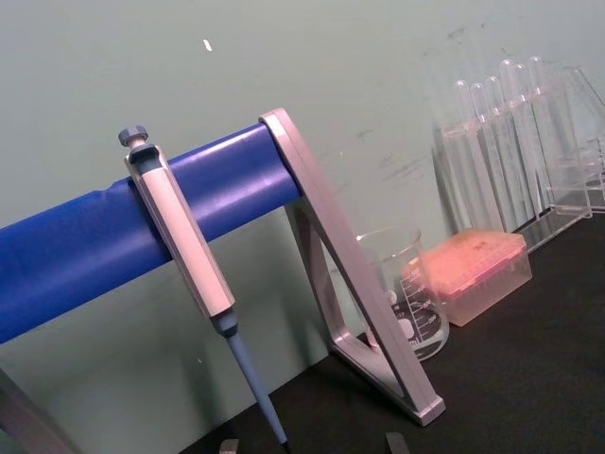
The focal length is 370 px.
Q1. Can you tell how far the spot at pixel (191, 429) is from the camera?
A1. 430 millimeters

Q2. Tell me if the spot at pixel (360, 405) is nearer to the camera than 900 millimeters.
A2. yes

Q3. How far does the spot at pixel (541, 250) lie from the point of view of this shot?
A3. 507 millimeters

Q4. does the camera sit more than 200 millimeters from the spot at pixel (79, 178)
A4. yes

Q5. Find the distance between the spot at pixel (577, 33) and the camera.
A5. 643 millimeters

